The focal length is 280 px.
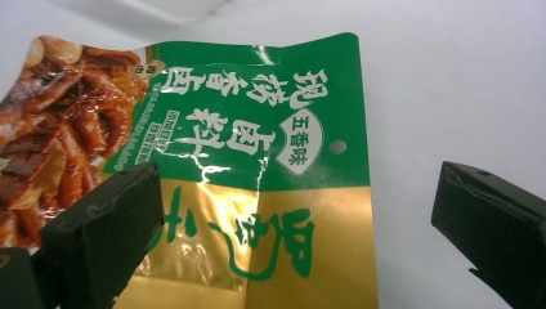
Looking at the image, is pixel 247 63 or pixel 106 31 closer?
pixel 247 63

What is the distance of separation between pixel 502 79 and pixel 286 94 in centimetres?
15.2

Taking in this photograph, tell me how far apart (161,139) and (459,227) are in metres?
0.138

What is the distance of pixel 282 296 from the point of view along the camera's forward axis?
11.2cm

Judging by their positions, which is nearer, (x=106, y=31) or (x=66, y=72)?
(x=66, y=72)

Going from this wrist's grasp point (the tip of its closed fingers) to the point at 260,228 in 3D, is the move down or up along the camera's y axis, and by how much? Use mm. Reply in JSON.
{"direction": "down", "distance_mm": 28}

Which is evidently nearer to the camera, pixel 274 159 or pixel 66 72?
pixel 274 159

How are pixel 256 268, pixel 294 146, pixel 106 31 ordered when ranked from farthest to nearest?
pixel 106 31 → pixel 294 146 → pixel 256 268

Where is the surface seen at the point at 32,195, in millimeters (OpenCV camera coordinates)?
(-122, 21, 141)

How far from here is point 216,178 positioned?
0.143 metres

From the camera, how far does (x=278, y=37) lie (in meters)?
0.228

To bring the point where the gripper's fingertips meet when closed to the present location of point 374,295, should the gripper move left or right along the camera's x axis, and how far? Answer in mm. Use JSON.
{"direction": "right", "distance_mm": 29}

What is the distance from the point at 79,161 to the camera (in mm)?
149

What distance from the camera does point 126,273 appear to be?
7.0cm

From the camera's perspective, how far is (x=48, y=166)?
148 mm

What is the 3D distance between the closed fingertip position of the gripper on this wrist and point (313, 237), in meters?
0.031

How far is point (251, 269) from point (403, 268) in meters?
0.073

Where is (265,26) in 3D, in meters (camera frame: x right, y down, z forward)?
(-0.006, -0.109, 0.237)

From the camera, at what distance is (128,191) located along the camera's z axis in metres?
0.070

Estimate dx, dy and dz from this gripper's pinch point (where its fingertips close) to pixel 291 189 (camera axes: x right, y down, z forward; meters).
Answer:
(0.000, 0.011, 0.023)

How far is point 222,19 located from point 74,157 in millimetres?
164

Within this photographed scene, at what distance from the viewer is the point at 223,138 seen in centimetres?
15.4

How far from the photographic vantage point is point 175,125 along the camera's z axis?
158 millimetres

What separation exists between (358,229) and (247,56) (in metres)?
0.132

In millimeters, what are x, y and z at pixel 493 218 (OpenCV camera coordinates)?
(54, 16, 68)

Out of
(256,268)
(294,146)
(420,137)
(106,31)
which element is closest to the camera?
(256,268)

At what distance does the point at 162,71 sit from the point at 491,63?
0.229 metres
